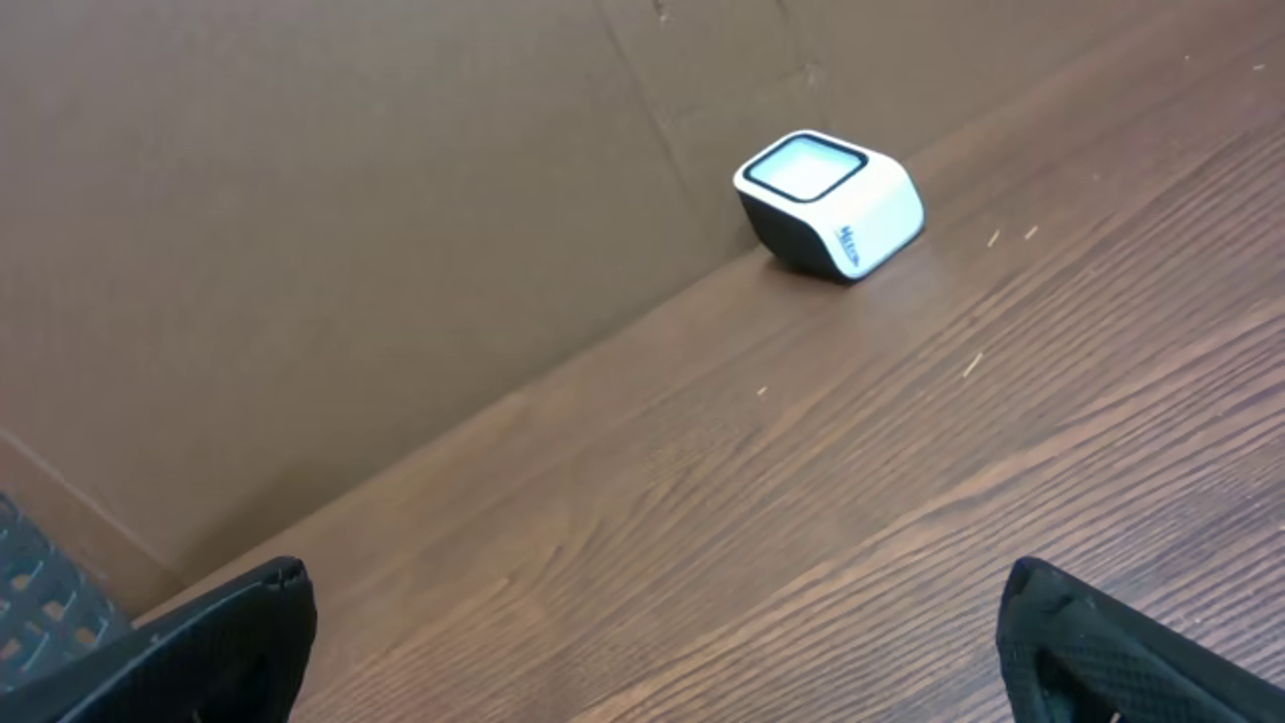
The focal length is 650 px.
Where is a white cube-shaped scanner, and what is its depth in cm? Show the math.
Location: (832, 201)
Opposite edges: (768, 247), (888, 157)
Span in pixels = √((888 − 768)² + (247 − 157)²) = 150 px
True span ≈ 11.4 cm
Depth = focal length × true span / span in pixels = 650 × 11.4 / 150 = 49.4 cm
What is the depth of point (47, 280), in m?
0.541
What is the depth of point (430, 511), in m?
0.527
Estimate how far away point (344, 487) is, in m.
0.666
